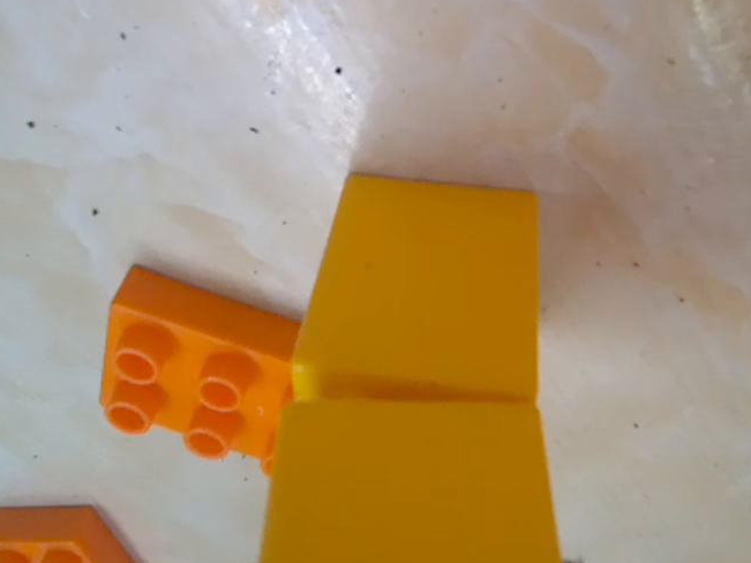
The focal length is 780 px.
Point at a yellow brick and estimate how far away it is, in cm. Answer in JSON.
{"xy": [420, 324], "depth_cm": 10.6}
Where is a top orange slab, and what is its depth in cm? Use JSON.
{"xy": [197, 362], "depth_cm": 14.9}
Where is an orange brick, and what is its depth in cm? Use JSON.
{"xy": [51, 550], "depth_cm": 20.2}
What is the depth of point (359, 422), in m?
0.09
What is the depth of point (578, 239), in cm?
13.3
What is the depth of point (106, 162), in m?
0.14
